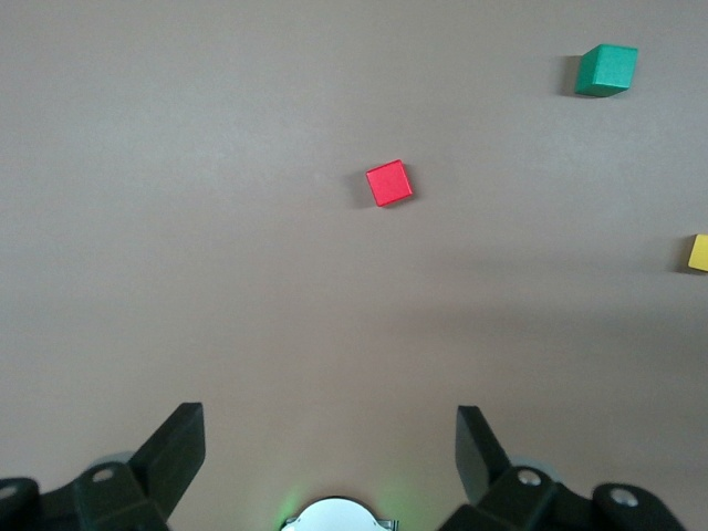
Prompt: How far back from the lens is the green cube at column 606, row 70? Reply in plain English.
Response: From where the picture was taken, the green cube at column 606, row 70 is about 21.5 inches away.

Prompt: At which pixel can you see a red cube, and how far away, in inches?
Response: column 388, row 181, 22.6 inches

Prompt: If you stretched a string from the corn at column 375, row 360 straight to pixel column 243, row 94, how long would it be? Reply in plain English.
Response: I don't see any corn in this image.

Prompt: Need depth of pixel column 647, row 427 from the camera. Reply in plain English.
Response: In this image, the depth of pixel column 647, row 427 is roughly 26.8 inches.

